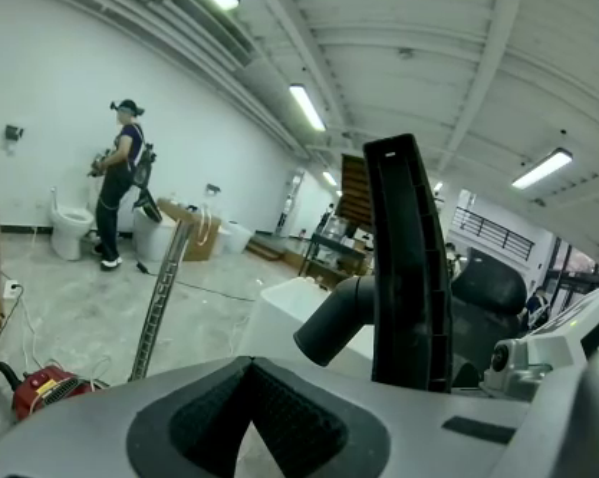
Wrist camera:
the spot at pixel (256, 116) or the spot at pixel (341, 116) in front	the spot at pixel (341, 116)
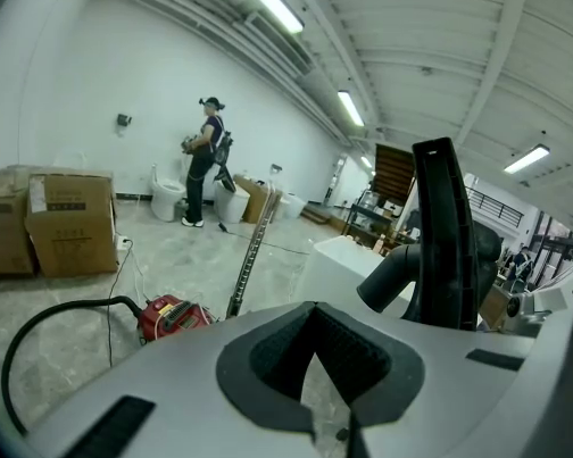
the spot at pixel (343, 286) or the spot at pixel (298, 247) in front	the spot at pixel (343, 286)
